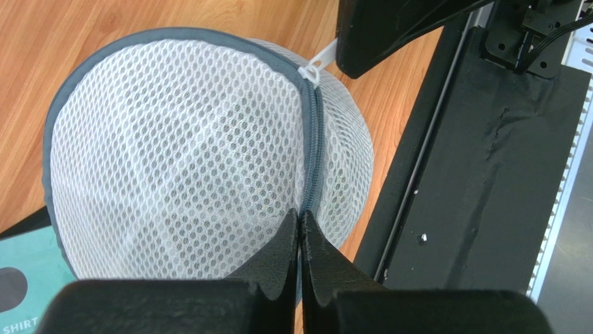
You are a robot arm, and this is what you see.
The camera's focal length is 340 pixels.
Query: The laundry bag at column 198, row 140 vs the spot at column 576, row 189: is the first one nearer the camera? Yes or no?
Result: yes
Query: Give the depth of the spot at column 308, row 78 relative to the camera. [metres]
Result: 0.142 metres
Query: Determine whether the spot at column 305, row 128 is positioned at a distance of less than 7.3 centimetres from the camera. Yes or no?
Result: no
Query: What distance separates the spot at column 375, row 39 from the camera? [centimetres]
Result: 13.0 centimetres
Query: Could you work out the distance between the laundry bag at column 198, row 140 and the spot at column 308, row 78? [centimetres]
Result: 5.5 centimetres
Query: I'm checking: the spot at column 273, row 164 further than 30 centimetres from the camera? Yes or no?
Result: no
